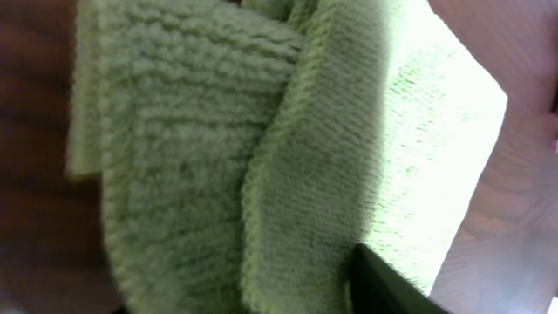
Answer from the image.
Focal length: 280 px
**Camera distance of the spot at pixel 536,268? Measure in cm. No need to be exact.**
47

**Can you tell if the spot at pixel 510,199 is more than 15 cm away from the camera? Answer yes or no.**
Yes.

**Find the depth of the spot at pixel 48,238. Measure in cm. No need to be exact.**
7

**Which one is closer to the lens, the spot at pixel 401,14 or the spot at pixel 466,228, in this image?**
spot at pixel 401,14

